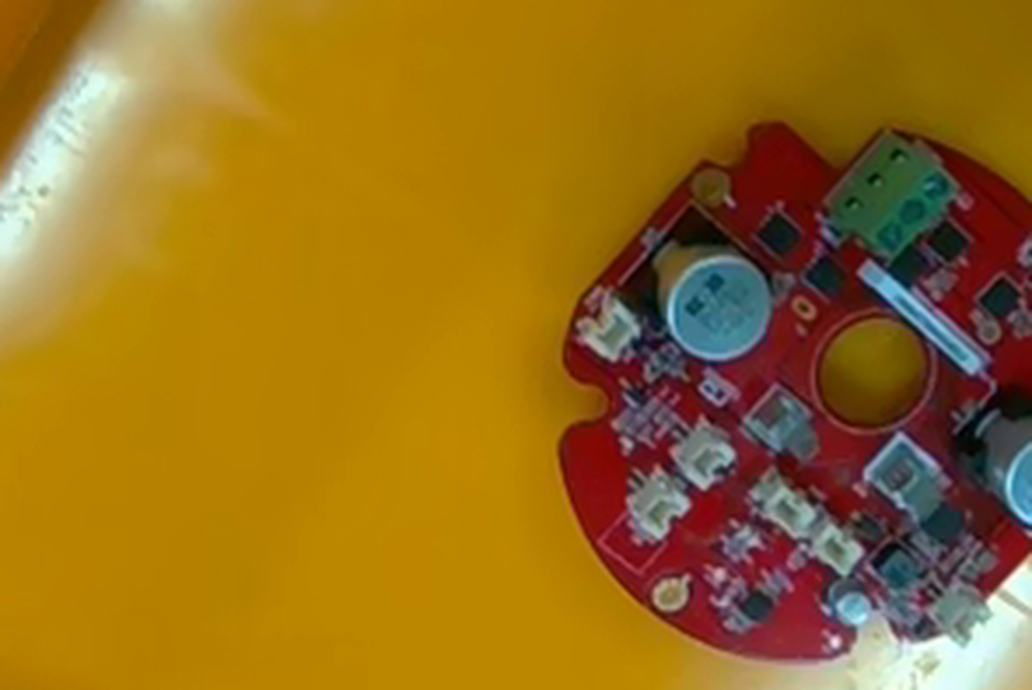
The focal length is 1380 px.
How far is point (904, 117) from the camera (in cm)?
21.7
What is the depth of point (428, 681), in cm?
25.1
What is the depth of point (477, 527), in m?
0.240
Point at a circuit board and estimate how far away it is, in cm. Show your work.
Location: (729, 485)
Opposite edges: (651, 607), (1014, 189)
Size in the image = √((1014 - 651)² + (607 - 189)²) = 554 px
Real size ≈ 9.0 cm
Distance = focal length · real size / size in the image = 1380 · 9.0 / 554 = 22.4 cm
